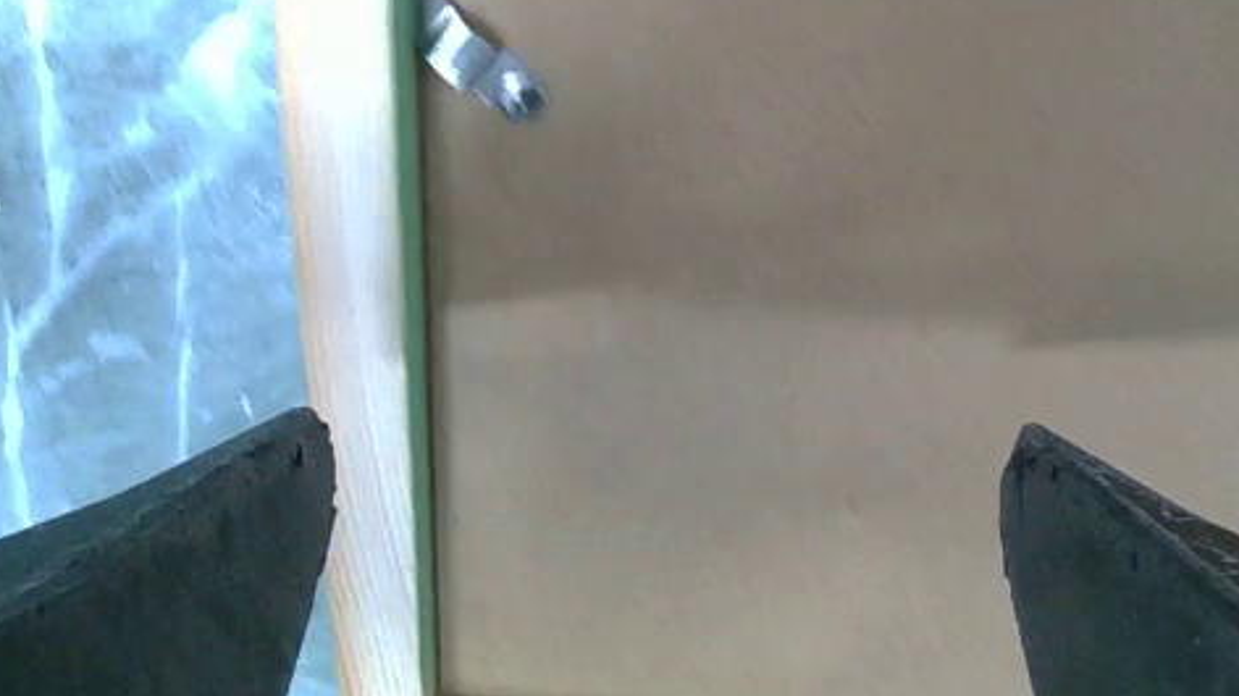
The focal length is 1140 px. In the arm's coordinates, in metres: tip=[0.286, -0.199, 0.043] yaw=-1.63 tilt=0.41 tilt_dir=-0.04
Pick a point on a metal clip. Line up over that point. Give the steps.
Metal clip: pixel (473, 64)
Spot straight below the gripper: (678, 317)
Gap right in the image ≈ -0.029 m
Gap up in the image ≈ 0.040 m
Image right, in the arm's axes = (cos(yaw), sin(yaw)) = (cos(-1.63), sin(-1.63)) = (-0.059, -0.998)
Image up, in the arm's axes = (-sin(yaw), cos(yaw)) = (0.998, -0.059)
Move = gap right · image right + gap up · image up = -0.029 · (-0.059, -0.998) + 0.040 · (0.998, -0.059) = (0.042, 0.027) m
New position = tip + move = (0.286, -0.199) + (0.042, 0.027) = (0.328, -0.172) m
Length of the move = √(0.042² + 0.027²) = 0.050 m
Lined up before the move (within 0.02 m)? 0.050 ≥ 0.02, so no
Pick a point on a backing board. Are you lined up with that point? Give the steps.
Backing board: pixel (1177, 43)
Spot straight below the gripper: (678, 317)
Gap right in the image ≈ 0.067 m
Gap up in the image ≈ 0.046 m
Image right, in the arm's axes = (cos(yaw), sin(yaw)) = (cos(-1.63), sin(-1.63)) = (-0.059, -0.998)
Image up, in the arm's axes = (-sin(yaw), cos(yaw)) = (0.998, -0.059)
Move = gap right · image right + gap up · image up = 0.067 · (-0.059, -0.998) + 0.046 · (0.998, -0.059) = (0.042, -0.070) m
New position = tip + move = (0.286, -0.199) + (0.042, -0.070) = (0.328, -0.269) m
Length of the move = √(0.042² + (-0.070)²) = 0.082 m
Lined up (within 0.02 m)? 0.082 ≥ 0.02, so no
